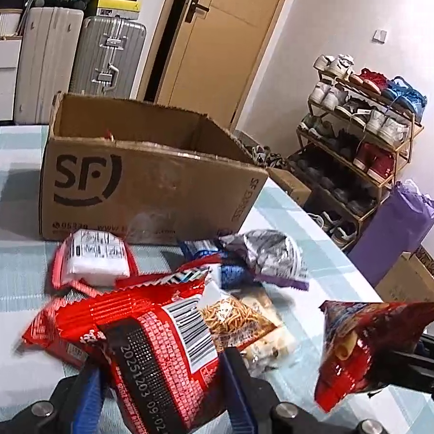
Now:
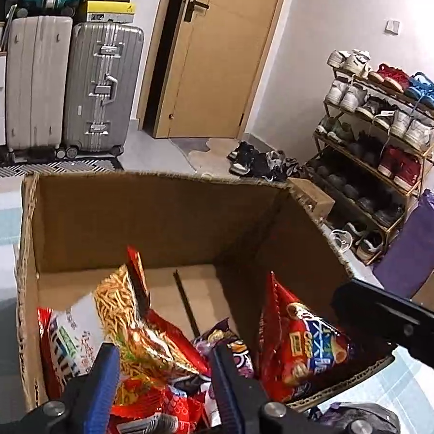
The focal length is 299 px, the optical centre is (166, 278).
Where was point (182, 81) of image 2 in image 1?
[178, 76]
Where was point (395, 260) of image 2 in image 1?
[366, 247]
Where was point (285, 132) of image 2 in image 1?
[272, 130]
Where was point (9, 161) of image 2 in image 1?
hidden
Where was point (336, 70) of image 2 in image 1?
[321, 73]
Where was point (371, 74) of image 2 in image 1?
[351, 76]
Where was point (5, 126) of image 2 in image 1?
[14, 103]
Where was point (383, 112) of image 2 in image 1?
[359, 111]
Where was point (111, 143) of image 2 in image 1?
hidden
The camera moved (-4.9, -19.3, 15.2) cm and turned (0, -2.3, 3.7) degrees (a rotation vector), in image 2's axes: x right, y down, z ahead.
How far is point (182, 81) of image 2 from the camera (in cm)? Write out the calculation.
Same point in image 1: (178, 76)
Lens distortion: too large to triangulate
Depth ~ 212.5 cm
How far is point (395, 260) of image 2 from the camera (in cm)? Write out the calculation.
Same point in image 1: (366, 247)
Lens distortion: too large to triangulate
Depth ~ 154.5 cm
